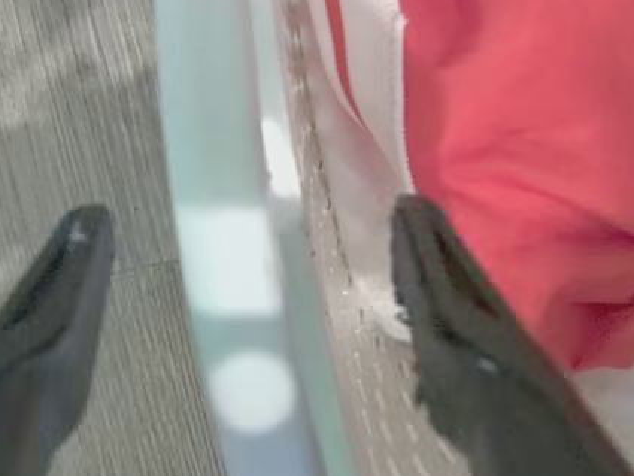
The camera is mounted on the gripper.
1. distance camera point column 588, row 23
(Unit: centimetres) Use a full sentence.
In this image, the depth of point column 588, row 23 is roughly 17.3 cm.
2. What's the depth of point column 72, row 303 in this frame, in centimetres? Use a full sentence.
The estimated depth of point column 72, row 303 from the camera is 8.5 cm.
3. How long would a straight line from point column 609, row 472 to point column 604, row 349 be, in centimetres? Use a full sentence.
The actual distance between point column 609, row 472 and point column 604, row 349 is close to 14.4 cm.
